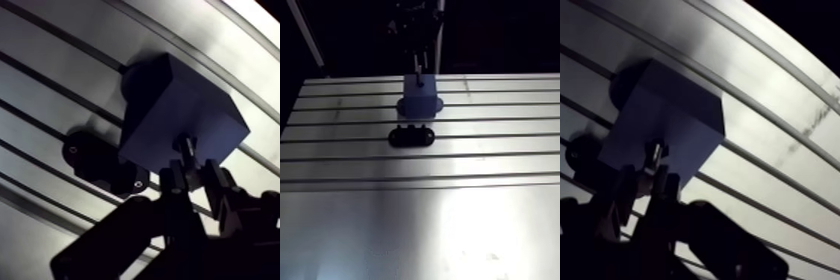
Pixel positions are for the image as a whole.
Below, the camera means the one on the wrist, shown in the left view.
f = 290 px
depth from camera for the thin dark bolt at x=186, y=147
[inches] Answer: 7.8
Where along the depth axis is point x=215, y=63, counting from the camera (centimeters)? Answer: 25.5
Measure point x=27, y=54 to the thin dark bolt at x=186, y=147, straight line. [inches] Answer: 6.9
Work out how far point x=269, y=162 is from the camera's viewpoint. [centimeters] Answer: 31.5
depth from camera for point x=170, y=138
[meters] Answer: 0.213
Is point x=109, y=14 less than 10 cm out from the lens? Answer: No
